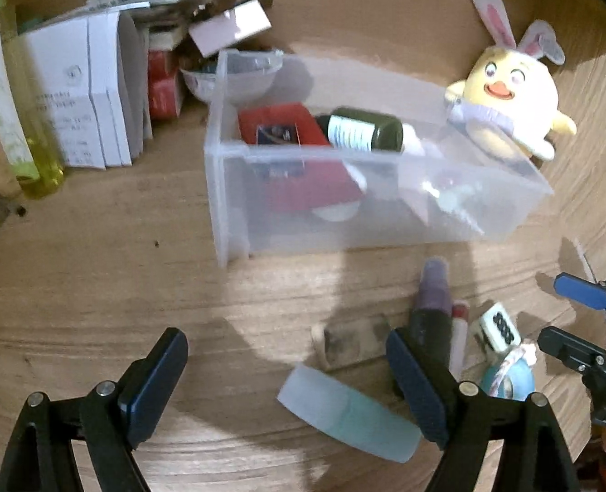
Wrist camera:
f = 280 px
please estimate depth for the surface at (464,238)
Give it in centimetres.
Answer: The camera sees the surface at (464,238) at a depth of 19.9 cm.
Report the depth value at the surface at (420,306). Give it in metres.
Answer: In this image, the depth of the surface at (420,306) is roughly 0.139 m.
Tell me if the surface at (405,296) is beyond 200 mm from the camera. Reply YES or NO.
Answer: NO
